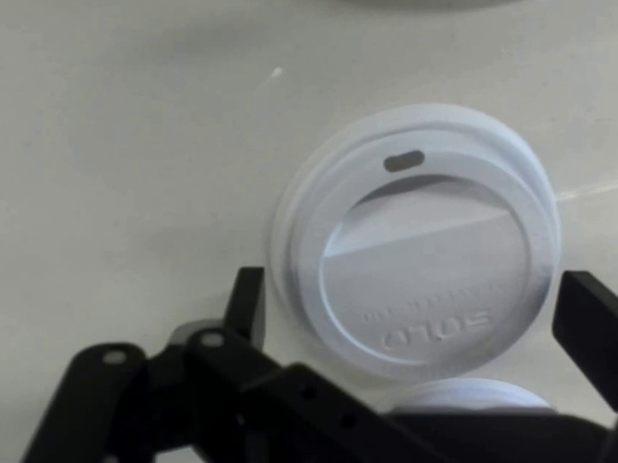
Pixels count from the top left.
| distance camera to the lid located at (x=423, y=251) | 16.4 cm |
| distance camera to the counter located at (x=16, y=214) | 17.3 cm |
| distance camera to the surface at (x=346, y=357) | 17.5 cm |
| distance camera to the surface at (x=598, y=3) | 15.2 cm |
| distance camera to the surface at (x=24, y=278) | 18.1 cm |
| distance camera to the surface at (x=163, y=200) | 17.2 cm |
